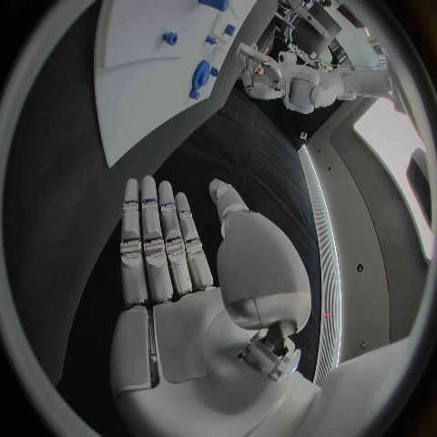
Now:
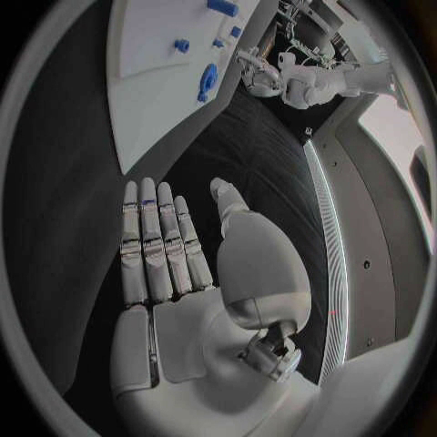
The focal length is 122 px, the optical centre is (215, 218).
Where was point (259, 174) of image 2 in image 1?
[252, 176]
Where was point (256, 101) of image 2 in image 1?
[251, 104]
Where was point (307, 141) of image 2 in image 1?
[301, 146]
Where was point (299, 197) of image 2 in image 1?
[293, 200]
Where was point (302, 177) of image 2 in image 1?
[296, 181]
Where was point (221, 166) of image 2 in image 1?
[215, 167]
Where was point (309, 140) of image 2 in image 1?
[304, 145]
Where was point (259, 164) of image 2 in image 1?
[254, 166]
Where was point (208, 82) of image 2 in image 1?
[201, 79]
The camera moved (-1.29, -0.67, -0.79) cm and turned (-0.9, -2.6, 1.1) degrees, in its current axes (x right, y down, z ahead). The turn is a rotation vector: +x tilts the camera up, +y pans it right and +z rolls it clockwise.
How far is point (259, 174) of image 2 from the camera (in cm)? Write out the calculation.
Match in image 1: (252, 176)
Lens distortion: too large to triangulate
Depth by eye ≈ 107.0 cm
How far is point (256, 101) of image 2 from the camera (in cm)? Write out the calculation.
Match in image 1: (251, 104)
Lens distortion: too large to triangulate
Depth by eye ≈ 202.6 cm
